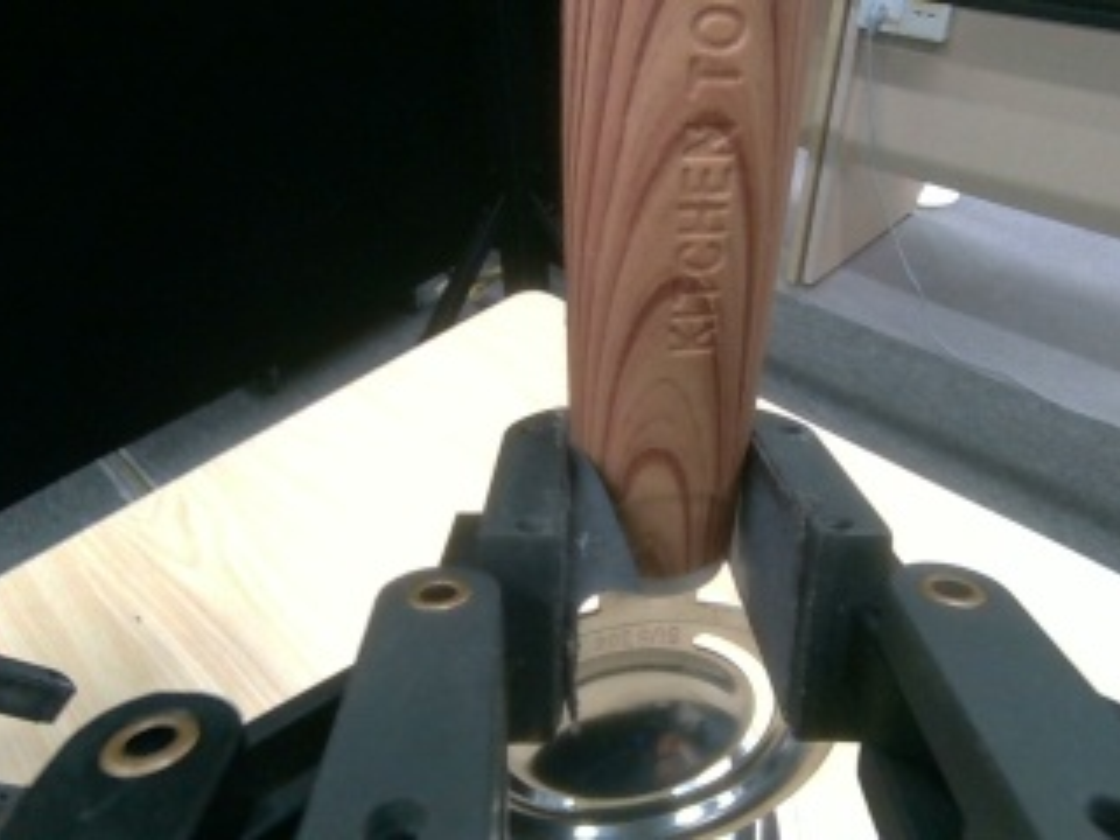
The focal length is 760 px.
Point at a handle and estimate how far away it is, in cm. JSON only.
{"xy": [680, 264], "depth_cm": 8.1}
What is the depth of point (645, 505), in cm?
9.4
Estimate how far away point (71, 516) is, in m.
1.355
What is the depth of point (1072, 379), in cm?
158.1
